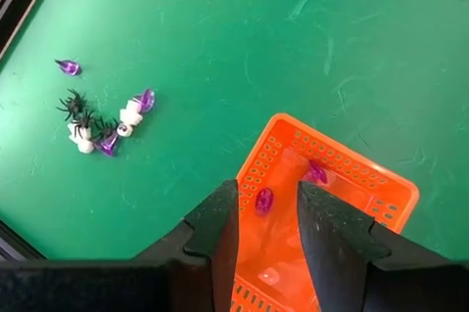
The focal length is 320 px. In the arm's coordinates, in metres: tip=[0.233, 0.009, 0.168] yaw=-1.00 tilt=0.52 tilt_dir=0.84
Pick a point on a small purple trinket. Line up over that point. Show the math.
Small purple trinket: pixel (263, 200)
Spot straight below the gripper: (282, 190)
Gap right in the image: about -0.016 m
Gap up in the image: about -0.009 m
Image right, in the arm's axes = (cos(yaw), sin(yaw)) = (cos(-1.00), sin(-1.00)) = (0.540, -0.841)
Image up, in the arm's axes = (-sin(yaw), cos(yaw)) = (0.841, 0.540)
Move = gap right * image right + gap up * image up = -0.016 * (0.540, -0.841) + (-0.009) * (0.841, 0.540) = (-0.016, 0.009) m
New position = tip + move = (0.233, 0.009) + (-0.016, 0.009) = (0.217, 0.018) m
Length of the move = sqrt((-0.016)^2 + 0.009^2) = 0.018 m
Lined up already (within 0.02 m)? 0.018 < 0.02, so yes
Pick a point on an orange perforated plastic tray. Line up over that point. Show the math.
Orange perforated plastic tray: pixel (272, 289)
Spot straight below the gripper: (282, 190)
Gap right in the image: about -0.010 m
Gap up in the image: about -0.084 m
Image right, in the arm's axes = (cos(yaw), sin(yaw)) = (cos(-1.00), sin(-1.00)) = (0.540, -0.841)
Image up, in the arm's axes = (-sin(yaw), cos(yaw)) = (0.841, 0.540)
Move = gap right * image right + gap up * image up = -0.010 * (0.540, -0.841) + (-0.084) * (0.841, 0.540) = (-0.076, -0.037) m
New position = tip + move = (0.233, 0.009) + (-0.076, -0.037) = (0.157, -0.028) m
Length of the move = sqrt((-0.076)^2 + (-0.037)^2) = 0.085 m
Lined up already (within 0.02 m)? 0.085 >= 0.02, so no
